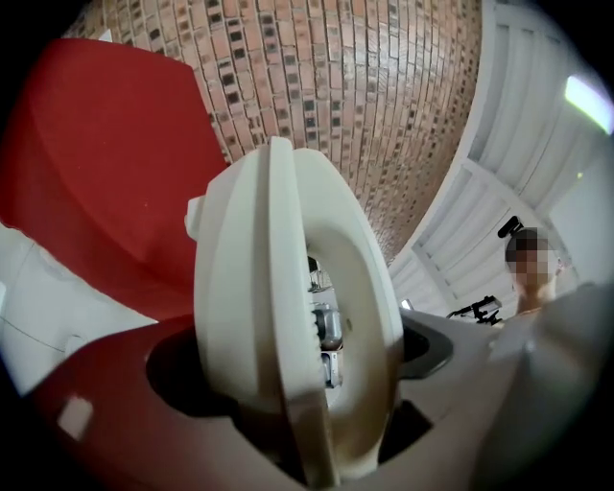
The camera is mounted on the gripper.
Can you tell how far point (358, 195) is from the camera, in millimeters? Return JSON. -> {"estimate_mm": 775}
